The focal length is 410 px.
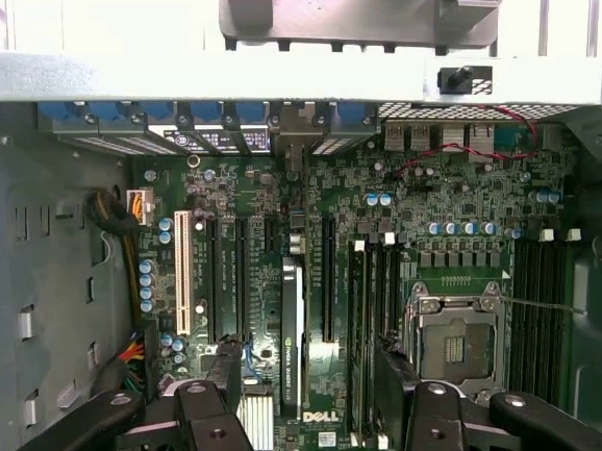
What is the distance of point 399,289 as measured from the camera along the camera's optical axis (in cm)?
30.0

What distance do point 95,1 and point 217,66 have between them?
0.733 ft

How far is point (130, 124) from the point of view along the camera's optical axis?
0.583ft

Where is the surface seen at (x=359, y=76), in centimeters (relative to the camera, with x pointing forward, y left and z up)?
(14.2, -2.0, 5.2)

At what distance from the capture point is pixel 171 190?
287 millimetres

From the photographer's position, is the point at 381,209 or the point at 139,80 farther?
the point at 381,209

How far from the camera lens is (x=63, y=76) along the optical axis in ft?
0.445

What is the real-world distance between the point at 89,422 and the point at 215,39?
28.2 centimetres

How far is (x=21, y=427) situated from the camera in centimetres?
16.6

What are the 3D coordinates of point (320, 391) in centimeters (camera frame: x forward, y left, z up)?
(30.5, -1.4, -12.3)

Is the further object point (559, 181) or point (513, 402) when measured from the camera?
point (559, 181)

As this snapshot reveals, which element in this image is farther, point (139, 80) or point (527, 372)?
point (527, 372)

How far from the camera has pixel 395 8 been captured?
304 mm

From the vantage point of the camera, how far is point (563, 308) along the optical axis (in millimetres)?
307

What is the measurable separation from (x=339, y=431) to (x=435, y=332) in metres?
0.104

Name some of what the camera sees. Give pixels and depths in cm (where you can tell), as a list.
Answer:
- gpu (290, 331)
- motherboard (447, 195): 30.1 cm

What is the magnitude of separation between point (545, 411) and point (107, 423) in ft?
0.314

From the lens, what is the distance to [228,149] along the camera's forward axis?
259 mm
